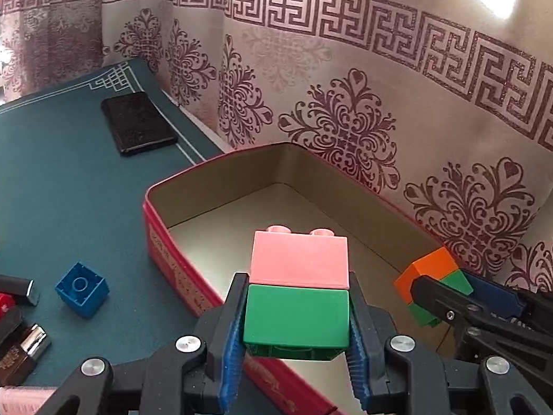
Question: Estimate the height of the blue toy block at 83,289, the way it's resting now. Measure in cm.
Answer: 2.3cm.

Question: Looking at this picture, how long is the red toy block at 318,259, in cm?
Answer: 3.1cm.

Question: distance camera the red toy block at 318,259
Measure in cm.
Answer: 10.3cm.

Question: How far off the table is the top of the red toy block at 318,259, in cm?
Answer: 15.1cm.

